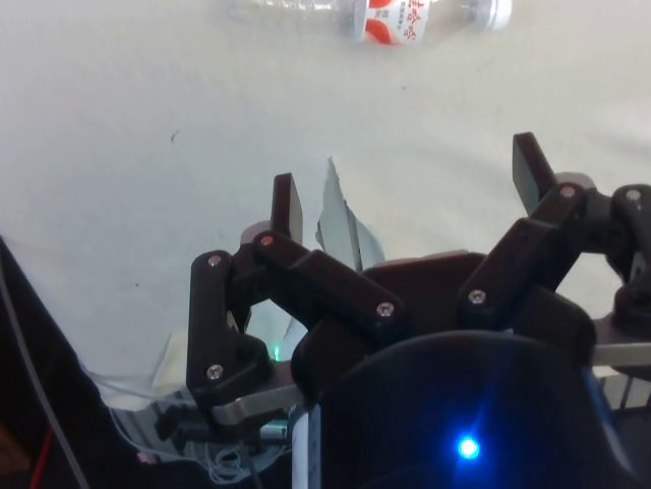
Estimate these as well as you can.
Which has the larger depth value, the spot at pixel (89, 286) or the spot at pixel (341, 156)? spot at pixel (89, 286)
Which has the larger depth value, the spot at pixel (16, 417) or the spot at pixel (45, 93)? spot at pixel (16, 417)
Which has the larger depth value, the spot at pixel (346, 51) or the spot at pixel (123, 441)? spot at pixel (123, 441)
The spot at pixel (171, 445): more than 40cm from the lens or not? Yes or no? yes
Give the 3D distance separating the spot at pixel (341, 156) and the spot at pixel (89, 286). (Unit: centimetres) 34.3
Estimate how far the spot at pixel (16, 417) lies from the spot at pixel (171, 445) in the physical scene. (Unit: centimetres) 29.6
